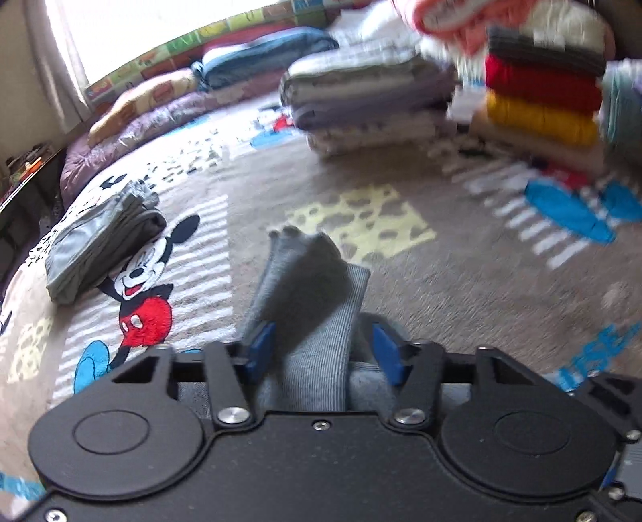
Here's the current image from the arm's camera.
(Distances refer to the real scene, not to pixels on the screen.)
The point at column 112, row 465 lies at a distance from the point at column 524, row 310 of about two hundred seventy-two millimetres.
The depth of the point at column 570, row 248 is two hundred thirty-three millimetres.
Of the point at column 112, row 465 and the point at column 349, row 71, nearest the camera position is the point at column 112, row 465.
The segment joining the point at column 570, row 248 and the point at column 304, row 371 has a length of two hundred ninety-one millimetres.
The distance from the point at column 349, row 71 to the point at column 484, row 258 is three hundred twenty-six millimetres.
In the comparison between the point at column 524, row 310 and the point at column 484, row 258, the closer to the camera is the point at column 524, row 310.
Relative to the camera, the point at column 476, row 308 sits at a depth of two hundred twenty-four millimetres.
